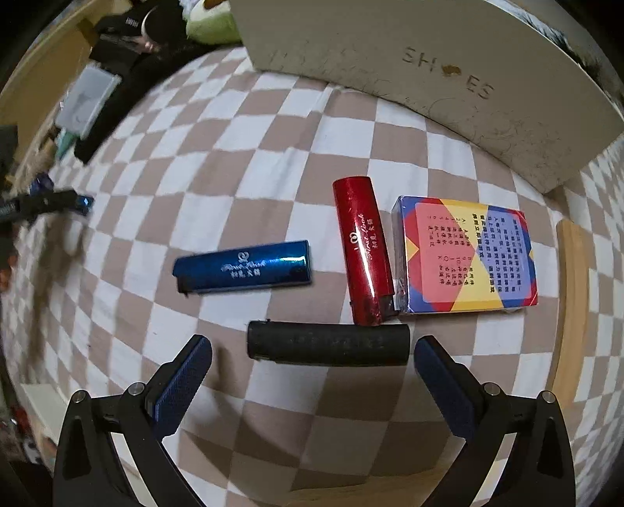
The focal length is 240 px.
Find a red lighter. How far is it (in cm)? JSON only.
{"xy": [365, 250], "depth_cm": 11.7}
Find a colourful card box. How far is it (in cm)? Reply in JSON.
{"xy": [466, 257], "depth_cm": 10.2}
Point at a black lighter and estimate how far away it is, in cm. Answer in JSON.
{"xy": [328, 348], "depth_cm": 10.8}
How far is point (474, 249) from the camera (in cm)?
10.2
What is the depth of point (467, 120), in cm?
12.5
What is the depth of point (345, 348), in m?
0.11
